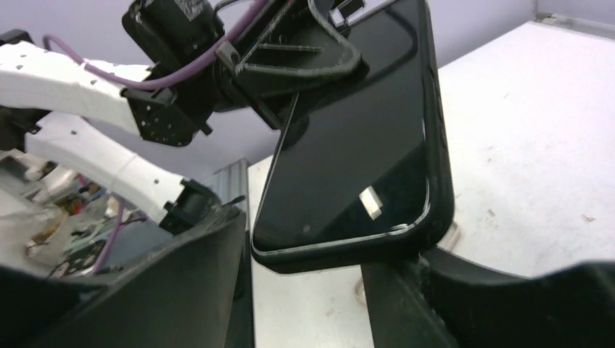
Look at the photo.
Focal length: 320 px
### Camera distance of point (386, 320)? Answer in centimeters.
9.9 centimeters.

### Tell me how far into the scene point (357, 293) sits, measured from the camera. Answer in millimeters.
395 millimeters.

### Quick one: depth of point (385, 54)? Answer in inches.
5.5 inches.

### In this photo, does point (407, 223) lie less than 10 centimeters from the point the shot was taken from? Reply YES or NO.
YES.

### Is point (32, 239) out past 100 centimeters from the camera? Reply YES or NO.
YES.

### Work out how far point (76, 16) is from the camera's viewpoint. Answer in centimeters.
56.1 centimeters.

